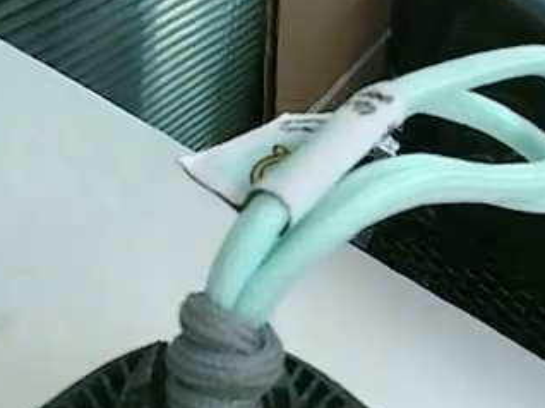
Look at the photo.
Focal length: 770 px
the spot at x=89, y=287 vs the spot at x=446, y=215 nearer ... the spot at x=89, y=287
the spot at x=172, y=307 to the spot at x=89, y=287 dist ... 5.5 cm
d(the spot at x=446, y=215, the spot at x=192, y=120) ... 63.7 cm
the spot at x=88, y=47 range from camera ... 98.3 cm
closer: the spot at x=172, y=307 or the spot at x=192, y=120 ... the spot at x=172, y=307
